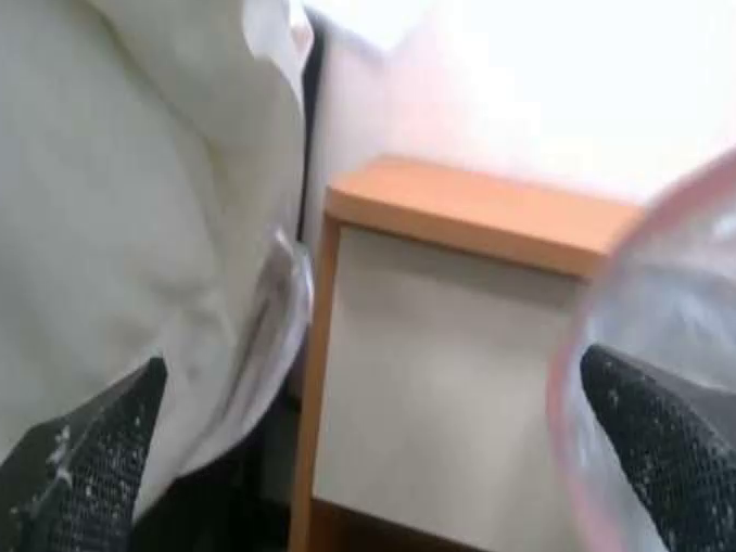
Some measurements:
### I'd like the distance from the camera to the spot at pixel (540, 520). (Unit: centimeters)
Roughly 35.6 cm from the viewpoint.

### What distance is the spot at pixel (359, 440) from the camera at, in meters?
0.365 m or so.

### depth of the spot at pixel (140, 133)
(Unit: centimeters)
Estimated at 15.2 cm.

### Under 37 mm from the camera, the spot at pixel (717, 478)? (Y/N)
N

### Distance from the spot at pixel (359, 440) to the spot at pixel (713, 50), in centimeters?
Around 50.4 cm.

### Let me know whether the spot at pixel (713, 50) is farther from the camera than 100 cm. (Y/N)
N

